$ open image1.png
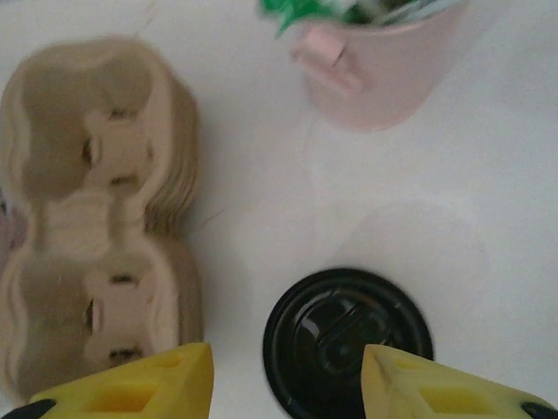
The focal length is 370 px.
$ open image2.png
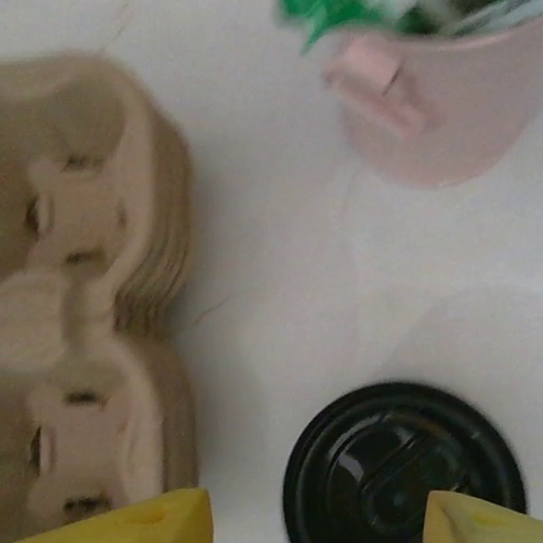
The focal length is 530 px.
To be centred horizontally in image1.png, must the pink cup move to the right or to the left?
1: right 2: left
2
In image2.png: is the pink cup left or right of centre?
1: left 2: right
2
